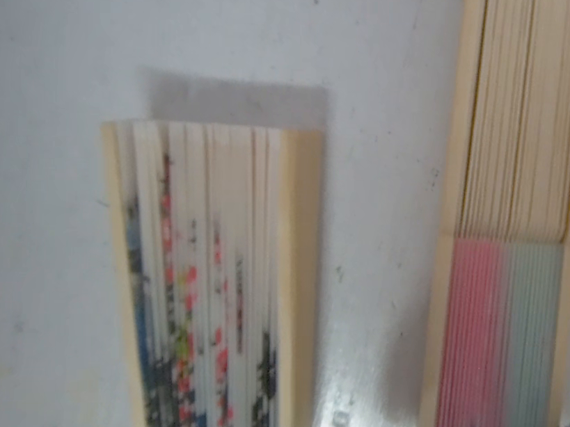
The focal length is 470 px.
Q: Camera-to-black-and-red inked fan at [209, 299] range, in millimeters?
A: 99mm
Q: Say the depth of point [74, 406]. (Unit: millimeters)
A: 129mm
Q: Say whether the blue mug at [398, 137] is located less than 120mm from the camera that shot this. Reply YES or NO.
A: I can't answer that: there isn't a blue mug in the photo.
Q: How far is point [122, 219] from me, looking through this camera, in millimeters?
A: 101mm
